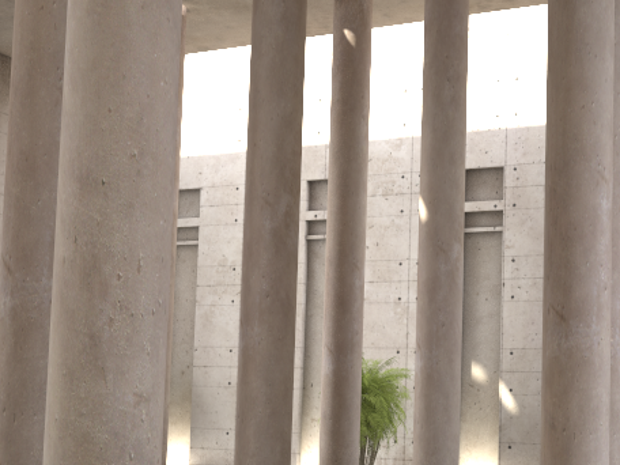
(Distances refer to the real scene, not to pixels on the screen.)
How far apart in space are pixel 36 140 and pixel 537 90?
18.5 meters

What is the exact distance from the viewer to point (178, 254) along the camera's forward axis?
3224 centimetres

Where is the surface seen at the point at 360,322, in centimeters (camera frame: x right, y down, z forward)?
(101, 180, 2393)

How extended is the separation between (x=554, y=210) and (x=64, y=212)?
805 cm

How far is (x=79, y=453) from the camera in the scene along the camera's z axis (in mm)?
7684

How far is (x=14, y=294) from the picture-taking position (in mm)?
11232

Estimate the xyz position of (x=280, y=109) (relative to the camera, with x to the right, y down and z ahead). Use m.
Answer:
(-0.42, -1.74, 17.20)

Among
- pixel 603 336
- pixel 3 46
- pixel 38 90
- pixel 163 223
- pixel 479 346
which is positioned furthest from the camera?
pixel 3 46

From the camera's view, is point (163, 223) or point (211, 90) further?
point (211, 90)

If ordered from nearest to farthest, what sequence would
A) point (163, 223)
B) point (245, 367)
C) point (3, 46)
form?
point (163, 223), point (245, 367), point (3, 46)

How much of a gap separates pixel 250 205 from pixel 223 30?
12666mm

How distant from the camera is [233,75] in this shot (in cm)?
3202

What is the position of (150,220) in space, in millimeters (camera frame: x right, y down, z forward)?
(-1068, -76, 8031)

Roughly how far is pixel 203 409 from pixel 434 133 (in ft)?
40.6

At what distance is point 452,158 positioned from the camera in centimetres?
2140

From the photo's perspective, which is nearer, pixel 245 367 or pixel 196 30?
pixel 245 367

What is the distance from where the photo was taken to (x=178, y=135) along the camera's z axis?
2686 centimetres

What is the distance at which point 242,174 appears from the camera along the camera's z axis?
31.4 m

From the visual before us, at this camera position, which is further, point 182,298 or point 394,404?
point 182,298

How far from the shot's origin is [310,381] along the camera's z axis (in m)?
29.8

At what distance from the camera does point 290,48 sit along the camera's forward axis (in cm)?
1736

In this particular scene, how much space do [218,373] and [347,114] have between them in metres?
9.36

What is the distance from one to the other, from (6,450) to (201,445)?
790 inches
